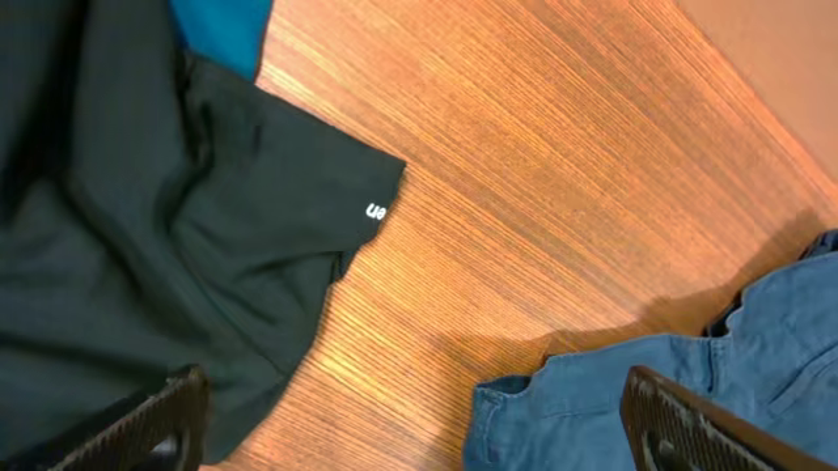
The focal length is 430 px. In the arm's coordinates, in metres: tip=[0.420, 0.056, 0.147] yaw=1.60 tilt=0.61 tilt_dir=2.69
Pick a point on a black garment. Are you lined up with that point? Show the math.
Black garment: pixel (190, 196)
Spot straight below the gripper: (333, 313)
Offset right in the picture ≈ -0.075 m
Offset up in the picture ≈ 0.061 m
Picture right, in the arm's axes = (cos(yaw), sin(yaw)) = (cos(1.60), sin(1.60)) = (-0.029, 1.000)
Picture up, in the arm's axes = (-sin(yaw), cos(yaw)) = (-1.000, -0.029)
Move = offset right × picture right + offset up × picture up = -0.075 × (-0.029, 1.000) + 0.061 × (-1.000, -0.029) = (-0.059, -0.077) m
Goal = tip + move = (0.420, 0.056) + (-0.059, -0.077) = (0.361, -0.021) m
Distance to move = √((-0.059)² + (-0.077)²) = 0.097 m
Lined up (within 0.02 m)? 0.097 ≥ 0.02, so no
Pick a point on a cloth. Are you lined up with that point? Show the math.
Cloth: pixel (761, 368)
Spot straight below the gripper: (333, 313)
Offset right in the picture ≈ 0.344 m
Offset up in the picture ≈ -0.052 m
Picture right, in the arm's axes = (cos(yaw), sin(yaw)) = (cos(1.60), sin(1.60)) = (-0.029, 1.000)
Picture up, in the arm's axes = (-sin(yaw), cos(yaw)) = (-1.000, -0.029)
Move = offset right × picture right + offset up × picture up = 0.344 × (-0.029, 1.000) + (-0.052) × (-1.000, -0.029) = (0.042, 0.346) m
Goal = tip + move = (0.420, 0.056) + (0.042, 0.346) = (0.462, 0.402) m
Distance to move = √(0.042² + 0.346²) = 0.349 m
Lined up (within 0.02 m)? 0.349 ≥ 0.02, so no
